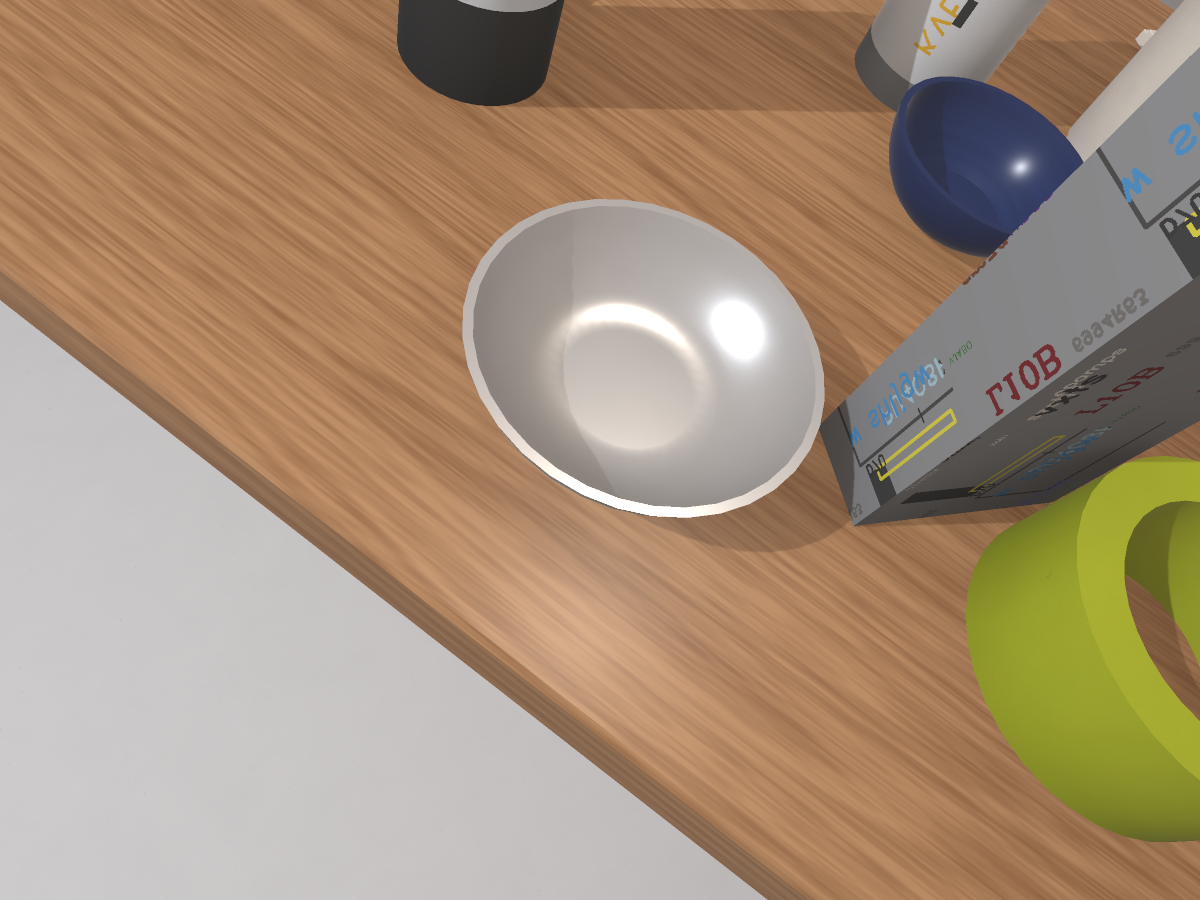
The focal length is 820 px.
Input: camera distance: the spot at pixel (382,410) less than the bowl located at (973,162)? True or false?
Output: True
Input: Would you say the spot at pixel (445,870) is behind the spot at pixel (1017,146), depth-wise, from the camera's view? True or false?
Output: True
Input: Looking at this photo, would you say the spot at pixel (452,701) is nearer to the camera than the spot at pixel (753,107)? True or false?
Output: False
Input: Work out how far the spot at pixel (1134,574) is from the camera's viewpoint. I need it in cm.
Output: 29.0
